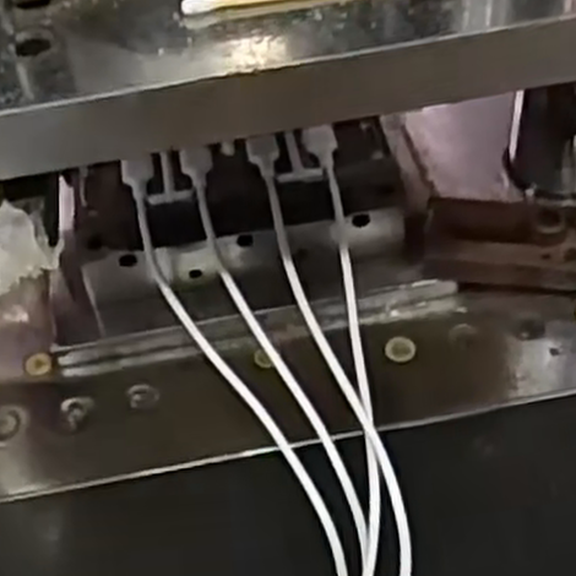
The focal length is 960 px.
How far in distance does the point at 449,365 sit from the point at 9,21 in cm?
24.0

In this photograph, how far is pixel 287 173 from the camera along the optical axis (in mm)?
447

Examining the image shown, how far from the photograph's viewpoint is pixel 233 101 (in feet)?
0.898

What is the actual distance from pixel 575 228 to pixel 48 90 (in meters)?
0.256

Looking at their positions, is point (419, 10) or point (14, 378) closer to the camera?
point (419, 10)

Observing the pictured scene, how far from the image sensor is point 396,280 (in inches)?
17.86

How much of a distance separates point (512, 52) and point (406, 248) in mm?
188

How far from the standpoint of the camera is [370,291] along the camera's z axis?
454 millimetres

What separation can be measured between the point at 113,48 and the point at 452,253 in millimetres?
208

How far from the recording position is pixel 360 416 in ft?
1.209

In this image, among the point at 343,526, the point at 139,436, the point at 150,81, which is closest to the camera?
the point at 150,81

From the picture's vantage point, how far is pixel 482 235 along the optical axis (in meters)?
0.444

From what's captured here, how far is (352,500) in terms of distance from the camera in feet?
1.182

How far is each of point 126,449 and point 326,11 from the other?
0.698ft

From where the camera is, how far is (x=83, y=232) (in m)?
0.436

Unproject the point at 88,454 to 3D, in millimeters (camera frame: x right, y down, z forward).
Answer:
(-86, 72, 412)

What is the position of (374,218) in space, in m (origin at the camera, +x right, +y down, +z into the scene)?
(0.039, -0.031, 0.437)

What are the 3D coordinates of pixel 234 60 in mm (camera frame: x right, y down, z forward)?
(-15, -64, 270)

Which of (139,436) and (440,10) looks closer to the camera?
(440,10)

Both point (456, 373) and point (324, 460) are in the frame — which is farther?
point (456, 373)

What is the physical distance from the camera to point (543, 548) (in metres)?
0.369

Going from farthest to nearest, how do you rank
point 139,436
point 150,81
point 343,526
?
1. point 139,436
2. point 343,526
3. point 150,81

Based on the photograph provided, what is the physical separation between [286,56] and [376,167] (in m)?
0.180
